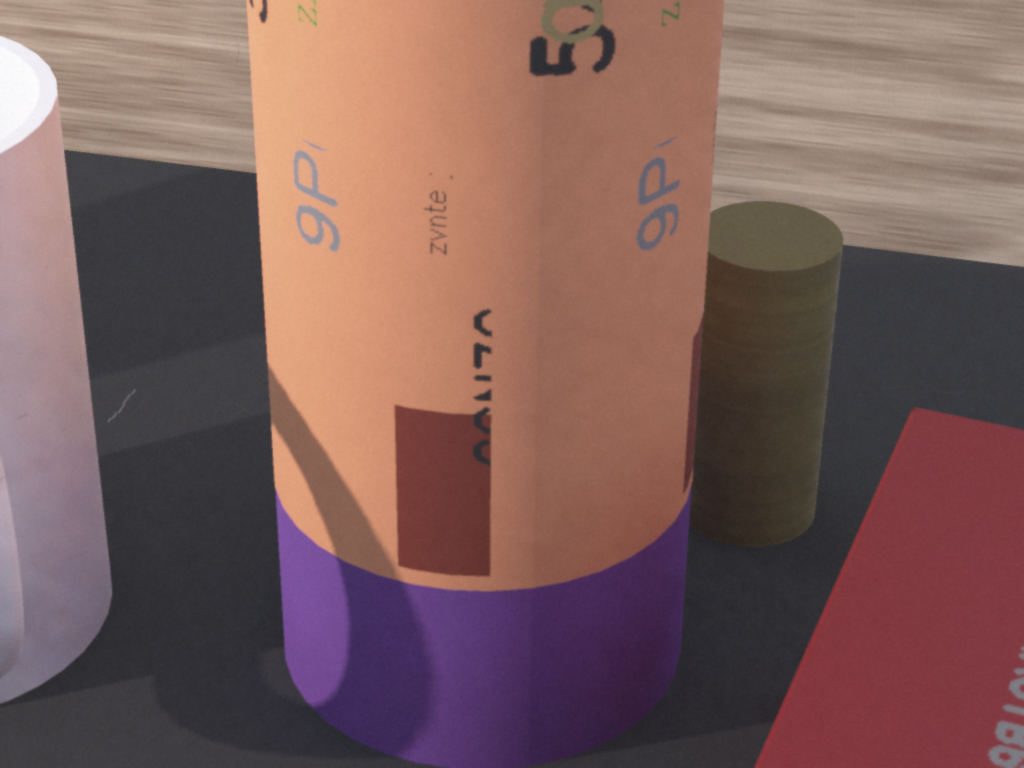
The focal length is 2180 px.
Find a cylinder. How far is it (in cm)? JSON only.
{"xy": [763, 371], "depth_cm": 42.1}
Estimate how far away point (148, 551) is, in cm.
44.0
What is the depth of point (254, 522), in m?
0.449
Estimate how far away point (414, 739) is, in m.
0.386
